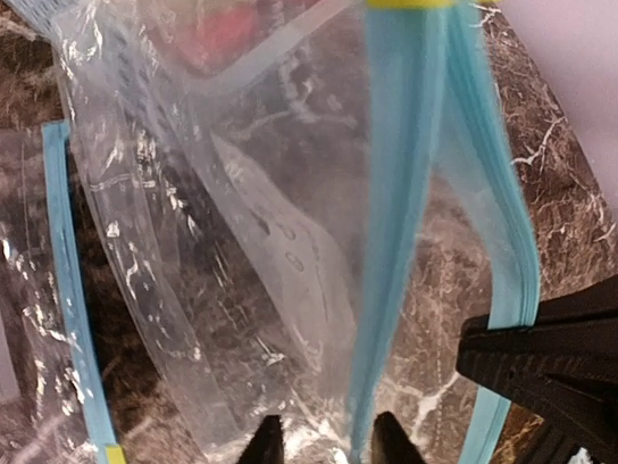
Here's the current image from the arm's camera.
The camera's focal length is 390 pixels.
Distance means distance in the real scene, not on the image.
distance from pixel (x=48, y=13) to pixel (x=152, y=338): 0.19 m
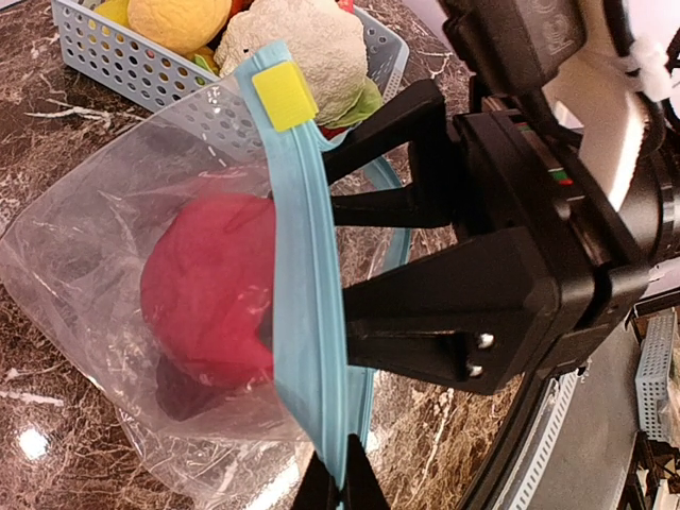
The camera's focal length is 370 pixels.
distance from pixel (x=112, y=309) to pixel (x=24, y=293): 0.07 m
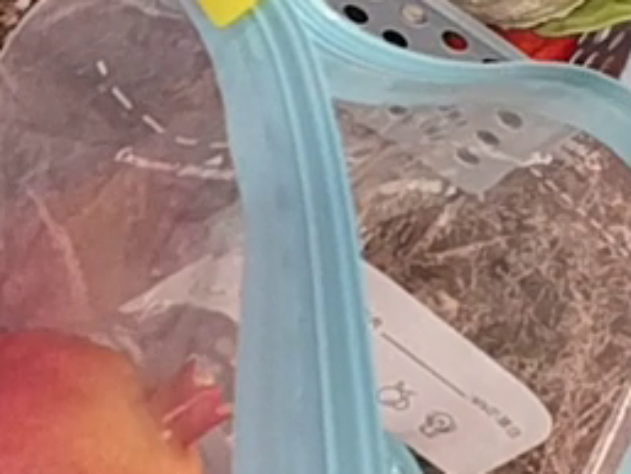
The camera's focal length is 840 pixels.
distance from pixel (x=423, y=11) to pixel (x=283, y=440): 0.19 m
